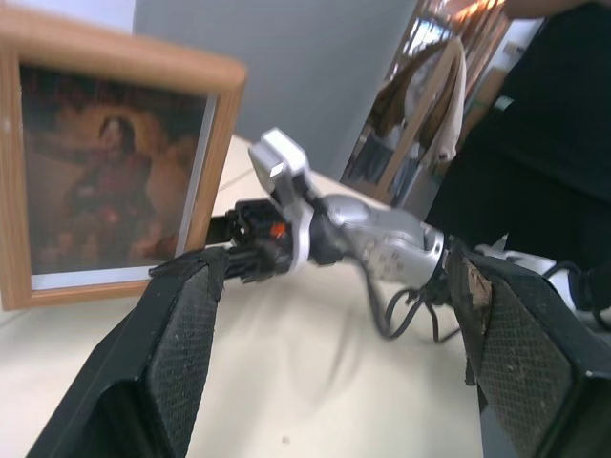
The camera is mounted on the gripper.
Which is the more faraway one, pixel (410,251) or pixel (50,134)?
Pixel (410,251)
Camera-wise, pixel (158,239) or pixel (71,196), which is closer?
Pixel (71,196)
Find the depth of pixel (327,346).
About 34.4 centimeters
